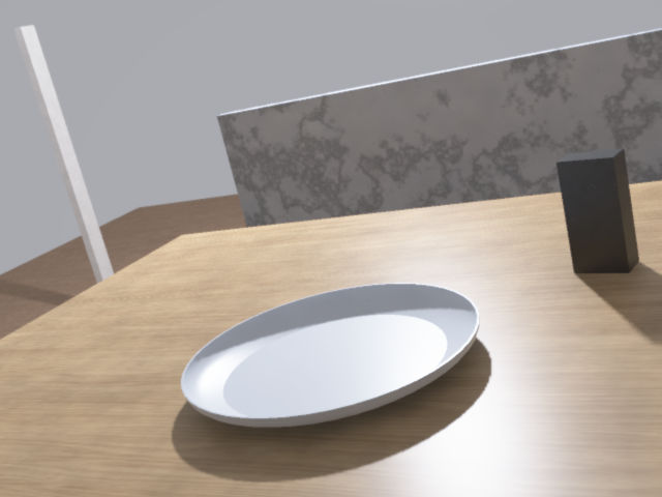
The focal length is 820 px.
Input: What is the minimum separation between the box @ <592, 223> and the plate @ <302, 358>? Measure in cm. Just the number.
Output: 13
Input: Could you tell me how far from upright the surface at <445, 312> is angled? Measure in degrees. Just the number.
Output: 66
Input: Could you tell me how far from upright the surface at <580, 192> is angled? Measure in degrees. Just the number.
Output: 0
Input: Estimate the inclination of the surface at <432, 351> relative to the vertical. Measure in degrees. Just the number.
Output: 90
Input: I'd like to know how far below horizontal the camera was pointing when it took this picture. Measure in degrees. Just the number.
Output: 15
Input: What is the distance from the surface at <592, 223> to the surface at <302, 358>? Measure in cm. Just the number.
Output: 30
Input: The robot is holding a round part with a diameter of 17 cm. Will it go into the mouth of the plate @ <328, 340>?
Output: yes
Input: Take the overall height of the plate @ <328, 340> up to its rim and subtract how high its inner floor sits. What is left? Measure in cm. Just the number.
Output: 2
